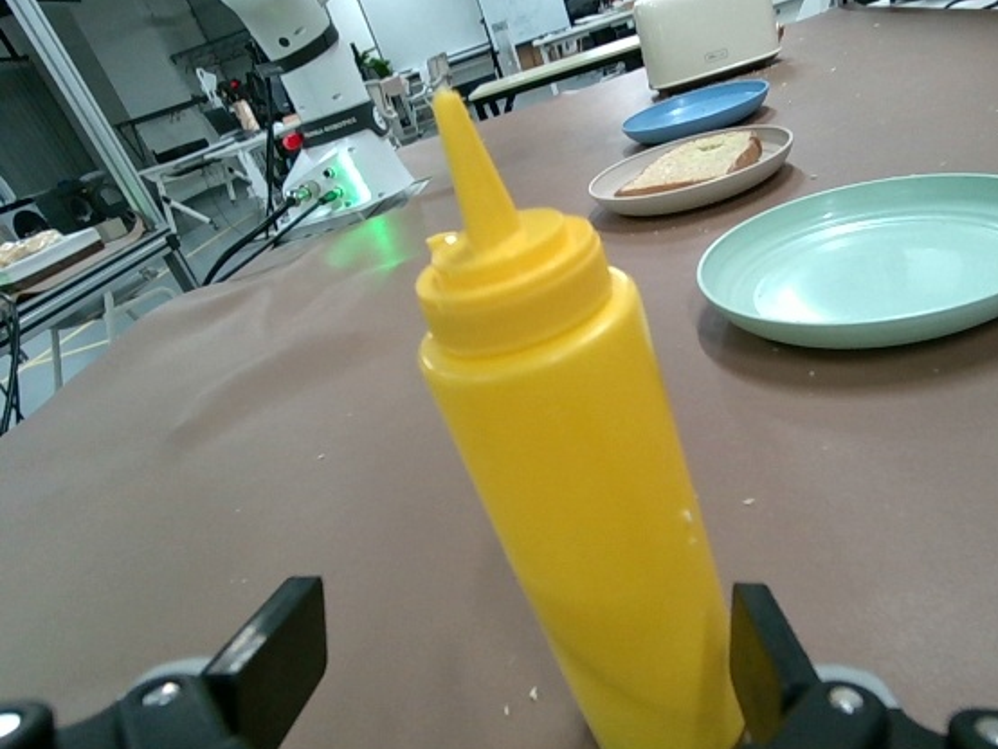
Q: If someone looks at this photo as it is, which side, right or left, should they search for the mint green plate seen at (919, 258)?
a) left b) right
A: b
Q: A crop window starts centred on the image; to bring it closer to the mint green plate seen at (919, 258), should it slide right or left?
a) right b) left
A: a
